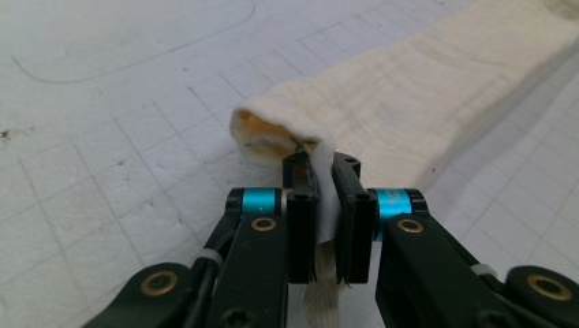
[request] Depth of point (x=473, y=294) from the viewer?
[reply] about 0.051 metres
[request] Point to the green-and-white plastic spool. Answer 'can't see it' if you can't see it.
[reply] can't see it
